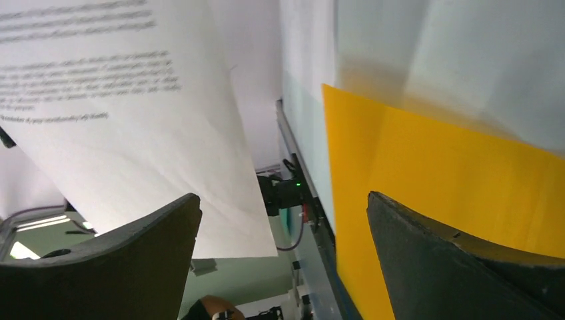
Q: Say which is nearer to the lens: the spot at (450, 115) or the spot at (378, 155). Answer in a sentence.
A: Out of the spot at (450, 115) and the spot at (378, 155), closest to the camera is the spot at (450, 115).
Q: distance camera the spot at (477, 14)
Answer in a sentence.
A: From the lens, the spot at (477, 14) is about 0.155 meters away.
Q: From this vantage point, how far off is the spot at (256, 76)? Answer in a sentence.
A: In this image, the depth of the spot at (256, 76) is roughly 0.791 meters.
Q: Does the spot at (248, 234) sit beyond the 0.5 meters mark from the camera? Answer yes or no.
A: No.
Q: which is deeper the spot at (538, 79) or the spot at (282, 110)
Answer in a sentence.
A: Between the spot at (538, 79) and the spot at (282, 110), the object deeper in the scene is the spot at (282, 110).
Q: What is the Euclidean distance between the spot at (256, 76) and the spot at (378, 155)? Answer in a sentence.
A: The distance from the spot at (256, 76) to the spot at (378, 155) is 0.581 meters.
